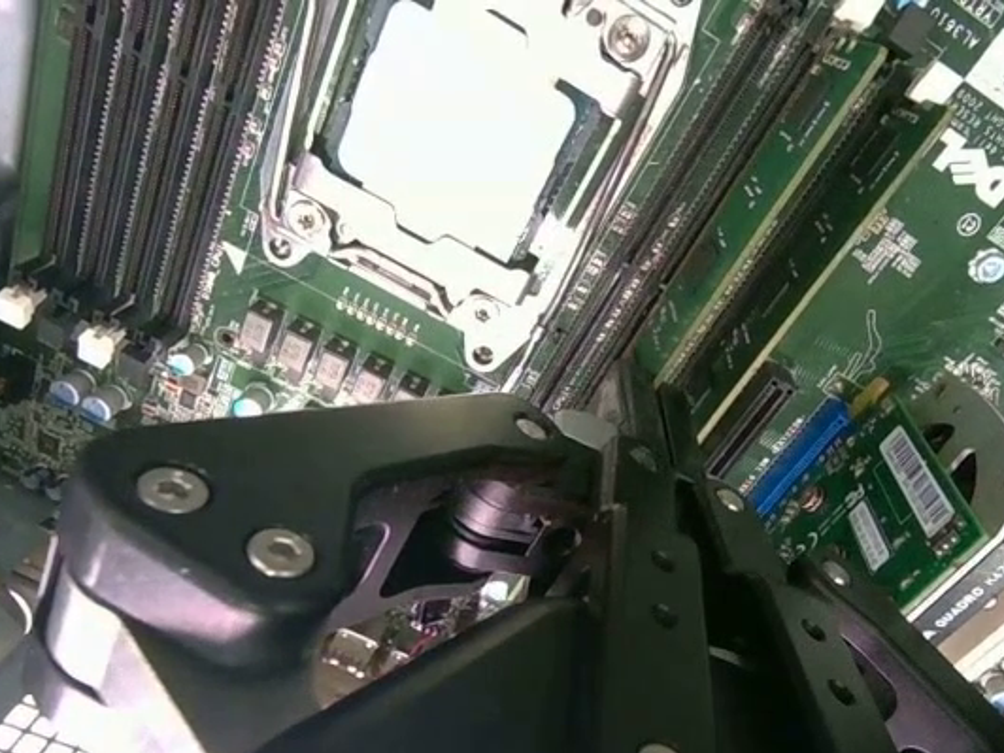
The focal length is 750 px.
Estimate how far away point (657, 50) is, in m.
0.15
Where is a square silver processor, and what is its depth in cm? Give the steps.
Pixel: (487, 140)
Endpoints: (332, 46), (612, 202)
Apparent span = sqrt((612 - 332)^2 + (202 - 46)^2) = 321 px
True span: about 6.8 cm
Distance = focal length * true span / apparent span = 750 * 6.8 / 321 = 15.9 cm
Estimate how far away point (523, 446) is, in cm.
11.3
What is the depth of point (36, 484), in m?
0.23
